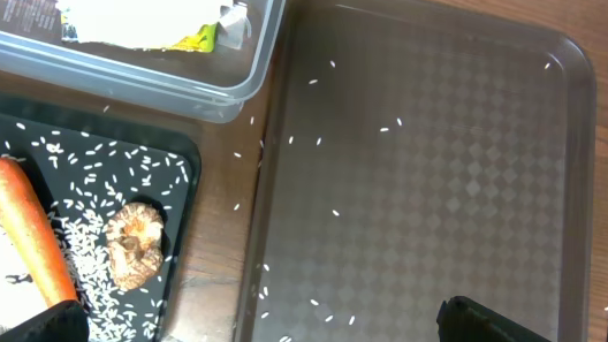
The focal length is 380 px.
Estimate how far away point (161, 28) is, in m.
0.30
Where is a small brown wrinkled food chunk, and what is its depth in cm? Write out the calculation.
Pixel: (135, 225)
Edges: (134, 203), (134, 288)
Size in pixels = 288 − 203 = 85 px
Real size ≈ 6.3 cm
Distance from the camera = focal length × real size / size in pixels = 380 × 6.3 / 85 = 28.2 cm
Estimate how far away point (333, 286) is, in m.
0.31
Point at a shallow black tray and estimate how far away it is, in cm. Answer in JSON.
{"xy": [420, 212], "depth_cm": 32.7}
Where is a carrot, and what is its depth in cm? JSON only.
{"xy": [6, 187], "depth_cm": 26.5}
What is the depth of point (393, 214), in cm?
32.4
